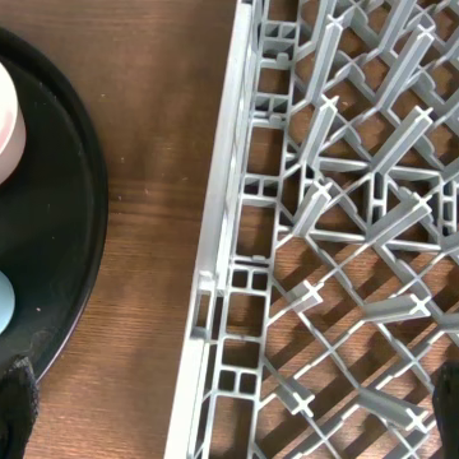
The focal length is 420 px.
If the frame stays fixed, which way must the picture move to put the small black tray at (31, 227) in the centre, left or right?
right

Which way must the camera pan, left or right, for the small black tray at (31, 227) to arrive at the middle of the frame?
left

